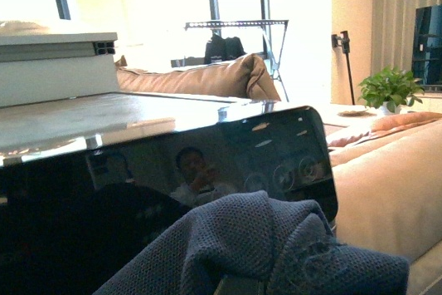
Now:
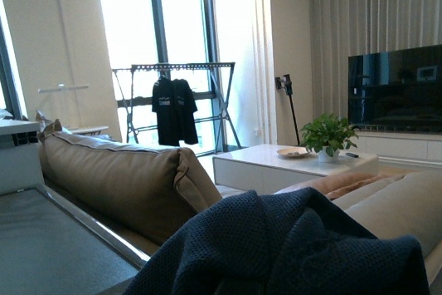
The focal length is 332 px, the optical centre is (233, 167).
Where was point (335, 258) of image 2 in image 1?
on the gripper
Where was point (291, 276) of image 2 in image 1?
on the gripper
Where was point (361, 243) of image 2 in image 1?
on the gripper
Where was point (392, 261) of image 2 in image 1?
on the gripper
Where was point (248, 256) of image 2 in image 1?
on the gripper
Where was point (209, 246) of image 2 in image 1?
on the gripper
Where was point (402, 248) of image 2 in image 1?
on the gripper
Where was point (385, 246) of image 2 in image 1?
on the gripper
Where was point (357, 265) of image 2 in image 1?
on the gripper
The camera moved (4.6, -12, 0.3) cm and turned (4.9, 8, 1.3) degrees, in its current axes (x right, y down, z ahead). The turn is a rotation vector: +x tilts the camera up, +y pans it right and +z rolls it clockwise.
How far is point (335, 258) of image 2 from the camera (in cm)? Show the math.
In image 1: it moves with the camera, so can't triangulate
Estimated depth ≈ 7.4 cm
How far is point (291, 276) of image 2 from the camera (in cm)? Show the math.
In image 1: it moves with the camera, so can't triangulate
Estimated depth ≈ 7.2 cm
